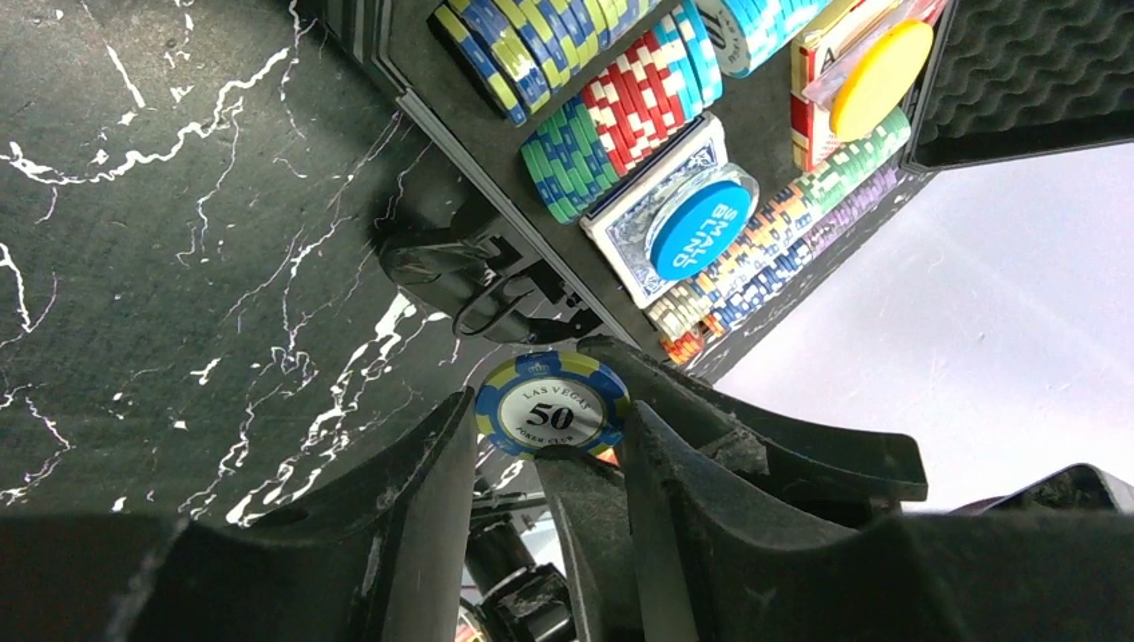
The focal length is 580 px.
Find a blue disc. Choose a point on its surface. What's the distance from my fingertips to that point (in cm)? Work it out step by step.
Where the fingertips would meet: at (547, 395), depth ≈ 14.9 cm
Blue disc: at (702, 226), depth ≈ 23.8 cm
Forward = object depth − fingertip depth = 23.8 − 14.9 = 8.9 cm
Right of the fingertips ≈ 6.2 cm
Down from the fingertips ≈ -5.9 cm
Straight-line distance = √(forward² + right² + down²) = √(8.9² + 6.2² + (-5.9)²) = 12.3 cm
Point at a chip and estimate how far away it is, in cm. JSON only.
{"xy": [552, 397], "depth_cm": 14.4}
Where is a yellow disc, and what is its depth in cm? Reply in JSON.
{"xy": [880, 80], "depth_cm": 22.9}
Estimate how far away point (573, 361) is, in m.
0.138
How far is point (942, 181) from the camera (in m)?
0.674
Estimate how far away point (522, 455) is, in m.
0.156
